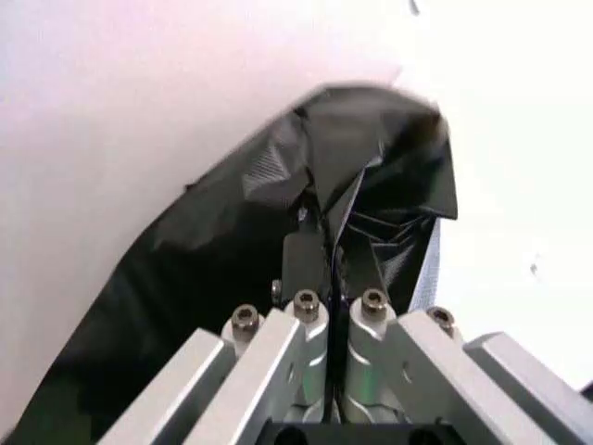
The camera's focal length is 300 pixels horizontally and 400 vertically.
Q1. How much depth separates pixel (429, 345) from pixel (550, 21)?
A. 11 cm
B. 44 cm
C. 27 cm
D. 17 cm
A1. C.

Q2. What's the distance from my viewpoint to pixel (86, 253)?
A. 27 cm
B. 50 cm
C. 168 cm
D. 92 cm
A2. A.

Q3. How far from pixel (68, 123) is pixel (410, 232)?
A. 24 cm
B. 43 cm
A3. A.

